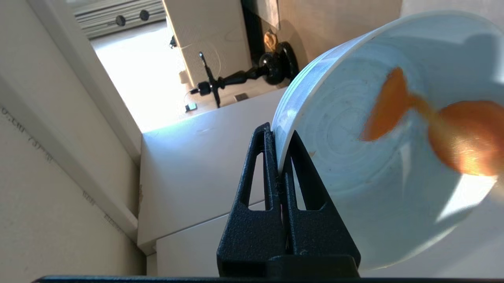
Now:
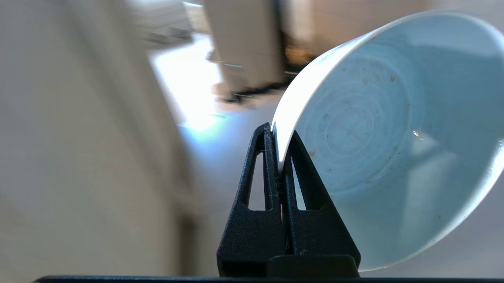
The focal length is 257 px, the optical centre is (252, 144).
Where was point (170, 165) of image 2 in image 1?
[114, 186]
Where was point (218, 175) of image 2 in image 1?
[171, 192]
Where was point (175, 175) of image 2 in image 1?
[122, 196]
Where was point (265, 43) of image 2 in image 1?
[233, 29]
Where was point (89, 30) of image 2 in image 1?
out of view
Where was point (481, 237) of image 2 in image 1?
[437, 265]
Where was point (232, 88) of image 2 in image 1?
[199, 77]
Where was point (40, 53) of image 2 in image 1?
out of view
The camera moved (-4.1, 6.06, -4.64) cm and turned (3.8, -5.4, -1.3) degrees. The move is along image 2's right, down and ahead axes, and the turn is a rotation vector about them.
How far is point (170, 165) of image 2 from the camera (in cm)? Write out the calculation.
Same point in image 1: (114, 186)
Lens distortion: small
Without the rotation = (114, 186) rotated by (-3.8, 5.4, 1.3) degrees = (141, 199)
Parallax in y = 199 - 165 = 34 px
Pixels from centre = 199 - 144 = 55 px
Depth = (focal length * move down - pixels from centre * move ahead) / parallax = (257 * 6.06 - 55 * (-4.64)) / 34 = (1557.42 - (-255.2)) / 34 = 1812.62 / 34 = 53.3 cm
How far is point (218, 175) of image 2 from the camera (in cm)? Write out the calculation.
Same point in image 1: (171, 192)
Lens distortion: small
Without the rotation = (171, 192) rotated by (-3.8, 5.4, 1.3) degrees = (195, 207)
Parallax in y = 207 - 175 = 32 px
Pixels from centre = 207 - 144 = 63 px
Depth = (focal length * move down - pixels from centre * move ahead) / parallax = (257 * 6.06 - 63 * (-4.64)) / 32 = (1557.42 - (-292.32)) / 32 = 1849.74 / 32 = 57.8 cm
